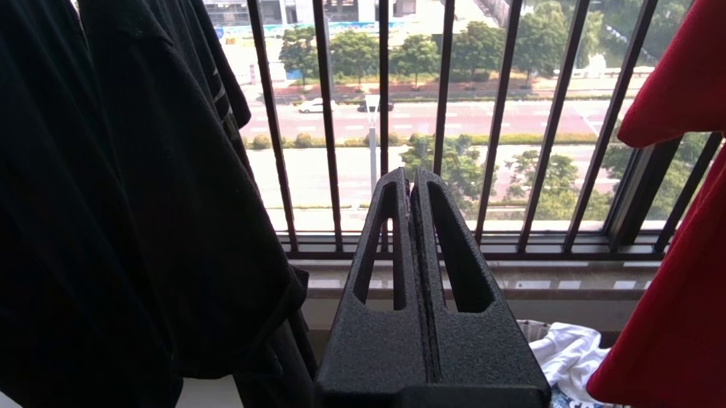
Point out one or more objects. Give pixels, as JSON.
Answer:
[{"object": "laundry basket", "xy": [530, 329]}]

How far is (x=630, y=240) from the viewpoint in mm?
1171

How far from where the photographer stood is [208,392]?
4.040ft

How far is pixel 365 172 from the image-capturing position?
3.872ft

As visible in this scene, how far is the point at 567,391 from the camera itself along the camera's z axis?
0.891 meters

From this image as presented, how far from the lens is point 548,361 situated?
3.059 ft

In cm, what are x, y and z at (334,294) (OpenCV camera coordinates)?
(-7.7, 24.9, 121.3)

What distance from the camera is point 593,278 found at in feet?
3.941

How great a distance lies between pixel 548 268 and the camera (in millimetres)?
1237

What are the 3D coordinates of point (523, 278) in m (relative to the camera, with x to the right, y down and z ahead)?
(0.454, 0.209, 1.219)

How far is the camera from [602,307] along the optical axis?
4.012ft
